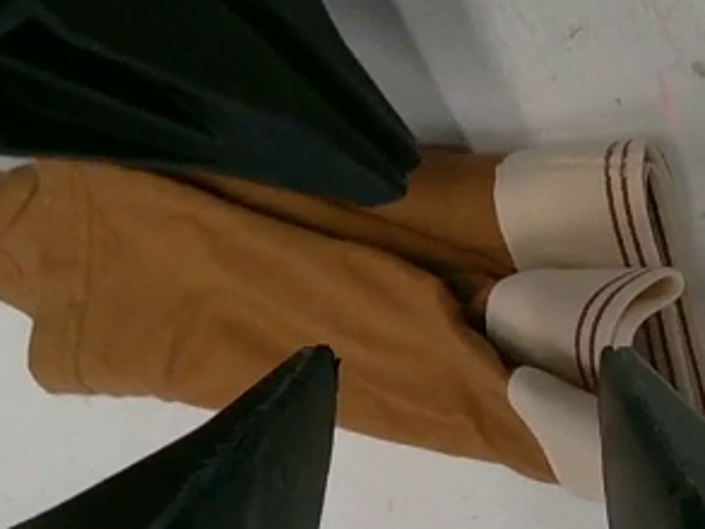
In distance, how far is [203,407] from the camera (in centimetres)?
29.4

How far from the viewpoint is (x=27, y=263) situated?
0.310 m

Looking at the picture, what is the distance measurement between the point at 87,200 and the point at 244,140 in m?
0.112

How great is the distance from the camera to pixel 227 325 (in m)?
0.272

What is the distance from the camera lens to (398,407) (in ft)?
0.813

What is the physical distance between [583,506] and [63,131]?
160mm

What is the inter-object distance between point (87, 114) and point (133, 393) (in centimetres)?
12.9

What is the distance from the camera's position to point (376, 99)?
19.2 centimetres

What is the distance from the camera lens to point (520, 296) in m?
0.196

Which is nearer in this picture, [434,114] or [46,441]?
[434,114]

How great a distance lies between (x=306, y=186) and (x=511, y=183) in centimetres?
4.6

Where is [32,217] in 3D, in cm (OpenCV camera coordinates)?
(-9.4, -1.5, 30.2)

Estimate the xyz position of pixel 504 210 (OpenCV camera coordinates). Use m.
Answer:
(0.034, -0.012, 0.210)

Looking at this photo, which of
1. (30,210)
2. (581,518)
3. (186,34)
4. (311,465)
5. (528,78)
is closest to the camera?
(311,465)

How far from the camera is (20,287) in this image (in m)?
0.317

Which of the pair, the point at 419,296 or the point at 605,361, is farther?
the point at 419,296

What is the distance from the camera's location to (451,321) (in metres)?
0.216

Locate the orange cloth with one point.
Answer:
(193, 294)
